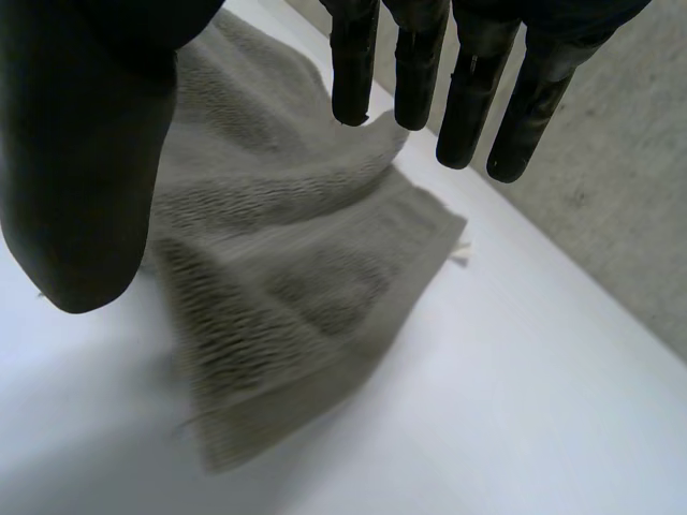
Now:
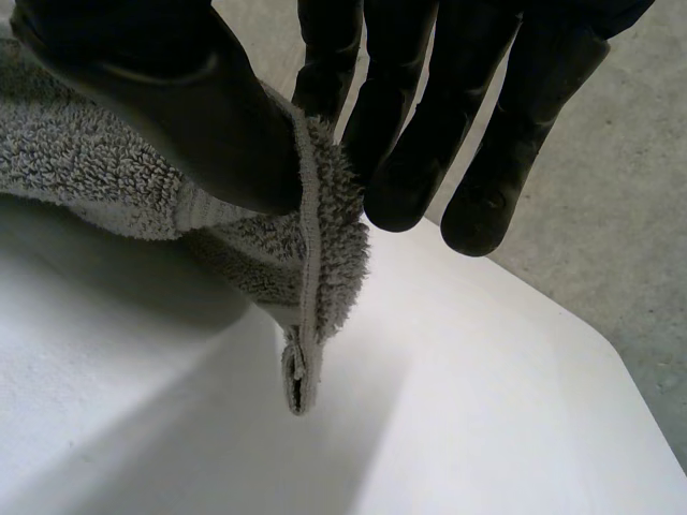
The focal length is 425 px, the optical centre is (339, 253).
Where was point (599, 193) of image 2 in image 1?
out of view
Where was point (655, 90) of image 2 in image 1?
out of view
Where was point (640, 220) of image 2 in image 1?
out of view
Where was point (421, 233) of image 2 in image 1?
[598, 307]
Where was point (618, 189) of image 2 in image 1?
out of view
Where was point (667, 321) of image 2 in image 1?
out of view
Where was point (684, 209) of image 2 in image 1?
out of view
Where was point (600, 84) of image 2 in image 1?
out of view
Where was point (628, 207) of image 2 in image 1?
out of view
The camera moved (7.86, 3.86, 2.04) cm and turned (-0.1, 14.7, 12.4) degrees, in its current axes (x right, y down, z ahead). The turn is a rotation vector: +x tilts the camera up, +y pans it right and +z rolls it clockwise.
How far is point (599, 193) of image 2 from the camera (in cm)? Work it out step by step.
Same point in image 1: out of view, so can't triangulate
Depth by eye ~ 59.2 cm
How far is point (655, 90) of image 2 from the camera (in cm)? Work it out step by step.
Same point in image 1: out of view, so can't triangulate
Depth by eye ~ 54.0 cm
